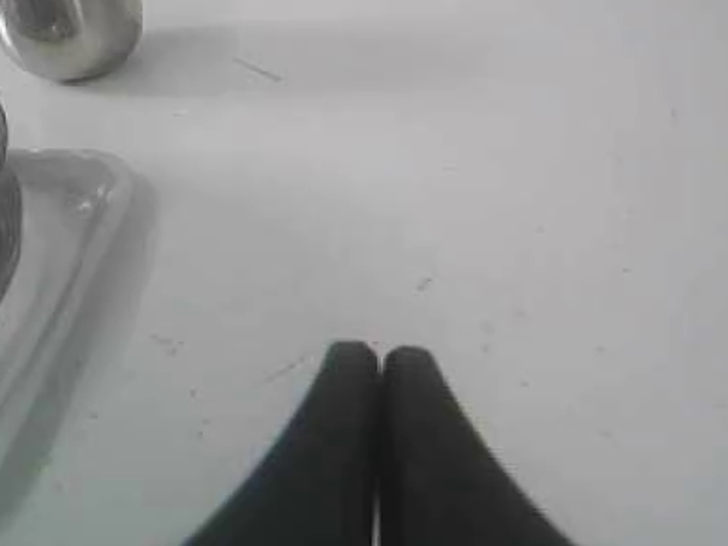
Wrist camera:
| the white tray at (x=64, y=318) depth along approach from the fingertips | 21.5 centimetres. |
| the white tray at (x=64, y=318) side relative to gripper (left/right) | Left. |
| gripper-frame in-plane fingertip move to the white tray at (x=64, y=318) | 12.1 centimetres to the left; 10.6 centimetres down. |
